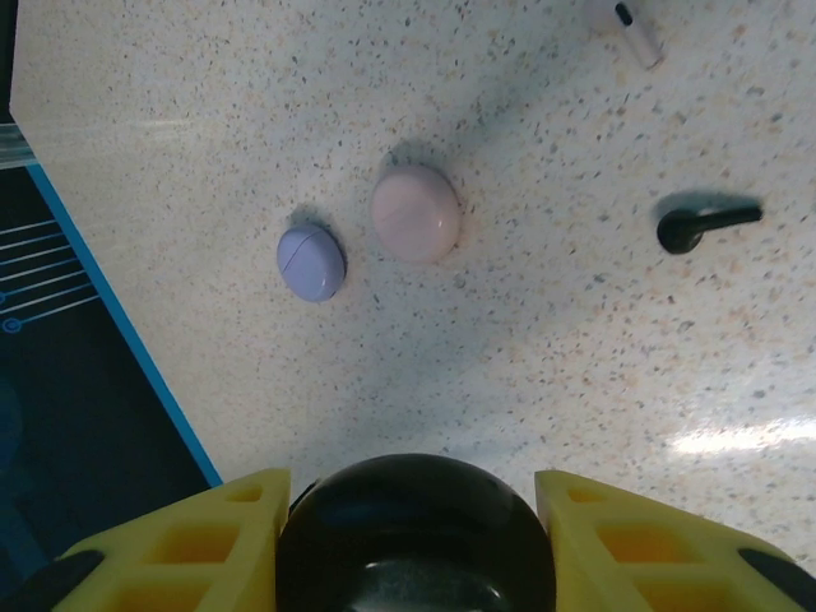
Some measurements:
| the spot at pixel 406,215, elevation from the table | 2 centimeters. |
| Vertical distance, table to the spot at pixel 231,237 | 0 centimeters. |
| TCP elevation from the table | 15 centimeters. |
